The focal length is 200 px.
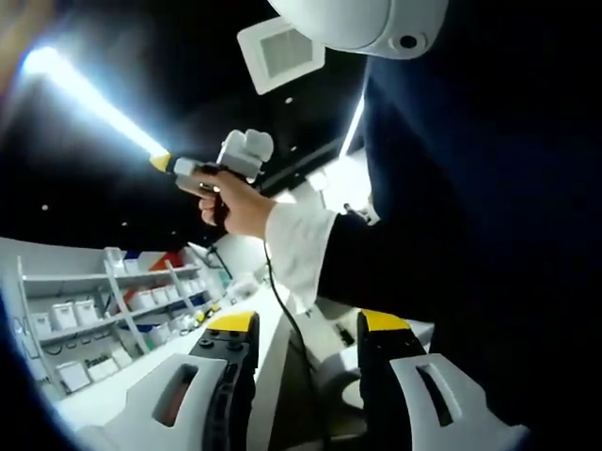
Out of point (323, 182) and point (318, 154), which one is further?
point (323, 182)

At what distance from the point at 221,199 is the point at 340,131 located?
477.2cm

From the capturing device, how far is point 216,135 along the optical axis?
2427 millimetres

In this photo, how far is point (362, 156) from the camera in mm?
6110

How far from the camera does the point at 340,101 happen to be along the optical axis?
3.176m

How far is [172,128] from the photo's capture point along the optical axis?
1.793m

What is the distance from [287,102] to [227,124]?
37.23 inches

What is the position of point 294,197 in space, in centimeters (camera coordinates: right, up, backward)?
(-29.4, 83.6, -605.0)

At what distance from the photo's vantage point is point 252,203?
25.8 centimetres

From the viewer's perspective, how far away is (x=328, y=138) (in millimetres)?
4442

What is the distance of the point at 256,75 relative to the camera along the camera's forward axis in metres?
1.618

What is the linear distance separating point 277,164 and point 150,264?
12.059 ft

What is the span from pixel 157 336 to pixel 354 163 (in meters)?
6.647

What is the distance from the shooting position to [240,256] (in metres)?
5.745

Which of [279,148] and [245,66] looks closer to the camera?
[245,66]

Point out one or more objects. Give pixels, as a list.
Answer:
- dark sleeve (451,235)

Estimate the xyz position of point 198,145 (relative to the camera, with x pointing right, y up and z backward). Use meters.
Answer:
(-1.488, 1.129, -2.372)

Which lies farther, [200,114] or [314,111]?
[314,111]
